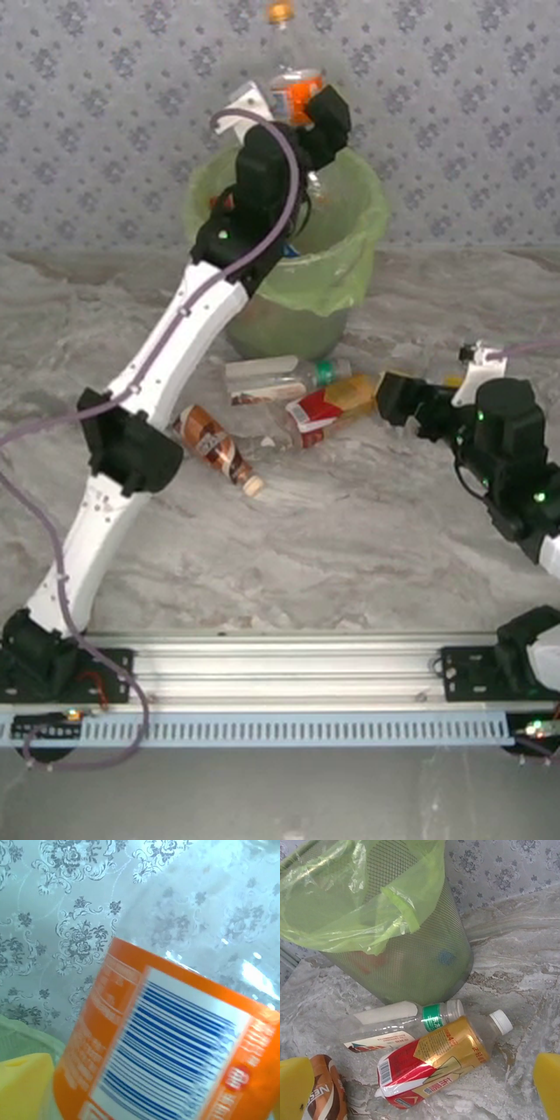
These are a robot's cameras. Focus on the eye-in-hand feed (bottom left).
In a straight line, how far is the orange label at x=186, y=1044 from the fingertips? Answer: About 3.2 cm straight-line.
